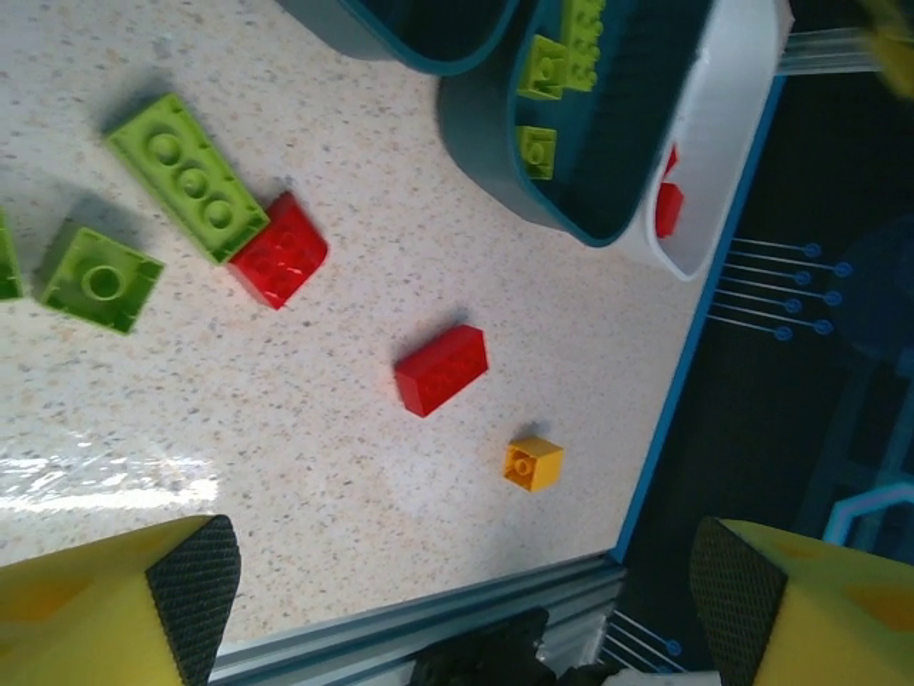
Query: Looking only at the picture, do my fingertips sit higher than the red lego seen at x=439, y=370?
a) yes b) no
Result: b
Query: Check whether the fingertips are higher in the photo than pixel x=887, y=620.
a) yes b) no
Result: a
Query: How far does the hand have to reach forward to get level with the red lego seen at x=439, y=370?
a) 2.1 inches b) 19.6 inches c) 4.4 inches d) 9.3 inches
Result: d
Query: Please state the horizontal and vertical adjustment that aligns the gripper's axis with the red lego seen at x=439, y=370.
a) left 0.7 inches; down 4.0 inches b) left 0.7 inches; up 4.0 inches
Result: a
